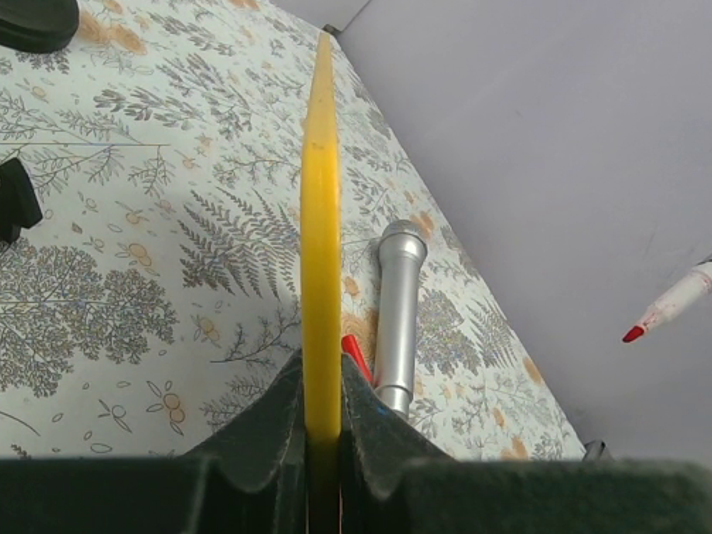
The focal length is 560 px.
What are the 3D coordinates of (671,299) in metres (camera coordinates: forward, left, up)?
(0.184, -0.103, -0.011)

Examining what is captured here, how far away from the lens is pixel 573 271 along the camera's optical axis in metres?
0.762

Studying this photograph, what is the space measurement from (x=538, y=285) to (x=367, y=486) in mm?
766

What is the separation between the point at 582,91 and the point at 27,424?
2.444ft

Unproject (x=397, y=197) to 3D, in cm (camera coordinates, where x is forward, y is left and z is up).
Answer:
(69.9, -5.0, 8.6)

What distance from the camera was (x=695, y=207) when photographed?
690 mm

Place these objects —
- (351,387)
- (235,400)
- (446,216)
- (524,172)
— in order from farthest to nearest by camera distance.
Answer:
1. (446,216)
2. (524,172)
3. (235,400)
4. (351,387)

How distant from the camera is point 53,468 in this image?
3.2cm

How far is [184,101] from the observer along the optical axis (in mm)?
454

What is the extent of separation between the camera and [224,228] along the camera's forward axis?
40.1cm

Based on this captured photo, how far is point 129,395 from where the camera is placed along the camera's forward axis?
0.876 ft

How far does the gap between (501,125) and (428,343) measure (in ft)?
1.316

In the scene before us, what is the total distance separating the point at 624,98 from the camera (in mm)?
725

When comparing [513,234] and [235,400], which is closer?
[235,400]

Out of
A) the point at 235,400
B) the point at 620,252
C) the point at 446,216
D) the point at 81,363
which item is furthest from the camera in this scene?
the point at 446,216

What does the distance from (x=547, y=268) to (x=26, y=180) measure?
67.5 centimetres

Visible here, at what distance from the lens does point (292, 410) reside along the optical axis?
0.323ft

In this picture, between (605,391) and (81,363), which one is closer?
(81,363)

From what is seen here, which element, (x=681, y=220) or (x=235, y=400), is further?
(x=681, y=220)

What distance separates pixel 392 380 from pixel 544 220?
1.507 feet

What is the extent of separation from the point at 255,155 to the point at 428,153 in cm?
42.5

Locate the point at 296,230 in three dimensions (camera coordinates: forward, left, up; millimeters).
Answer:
(476, 51, 31)

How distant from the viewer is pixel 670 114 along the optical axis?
2.297 ft
